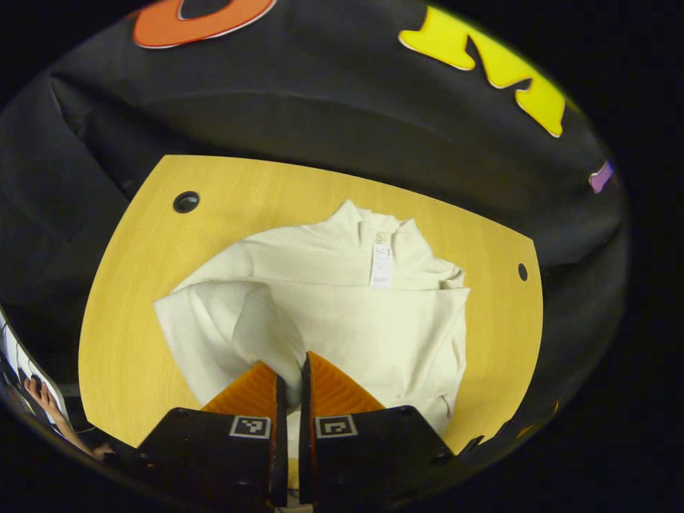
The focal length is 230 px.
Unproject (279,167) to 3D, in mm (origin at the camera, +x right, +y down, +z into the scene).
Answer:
(-120, -209, 420)

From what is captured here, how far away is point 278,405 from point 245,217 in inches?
13.79

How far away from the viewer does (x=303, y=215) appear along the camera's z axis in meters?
0.384

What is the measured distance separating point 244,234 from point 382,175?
295mm

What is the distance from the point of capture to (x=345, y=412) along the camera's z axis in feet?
0.248

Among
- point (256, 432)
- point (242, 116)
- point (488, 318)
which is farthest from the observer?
point (488, 318)

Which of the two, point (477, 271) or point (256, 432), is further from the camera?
point (477, 271)

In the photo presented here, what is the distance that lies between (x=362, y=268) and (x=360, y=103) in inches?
11.51

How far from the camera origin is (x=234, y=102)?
261 millimetres

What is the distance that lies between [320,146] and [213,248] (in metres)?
0.277

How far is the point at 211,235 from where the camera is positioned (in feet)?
1.096

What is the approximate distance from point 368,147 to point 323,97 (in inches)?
5.07

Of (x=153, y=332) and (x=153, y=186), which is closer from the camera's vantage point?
(x=153, y=332)

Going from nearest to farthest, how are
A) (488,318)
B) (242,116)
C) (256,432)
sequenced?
1. (256,432)
2. (242,116)
3. (488,318)

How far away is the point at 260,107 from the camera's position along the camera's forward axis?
27.9cm

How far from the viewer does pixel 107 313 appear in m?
0.219

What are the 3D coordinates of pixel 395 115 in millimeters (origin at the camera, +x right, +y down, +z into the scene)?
(96, -244, 285)

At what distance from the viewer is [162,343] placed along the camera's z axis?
0.238 m

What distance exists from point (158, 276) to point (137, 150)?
1.312 feet

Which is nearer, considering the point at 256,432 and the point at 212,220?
the point at 256,432

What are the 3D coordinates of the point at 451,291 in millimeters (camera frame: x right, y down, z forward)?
(193, 67, 362)

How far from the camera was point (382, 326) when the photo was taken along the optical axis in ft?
1.053

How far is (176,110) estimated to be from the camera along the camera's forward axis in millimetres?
249
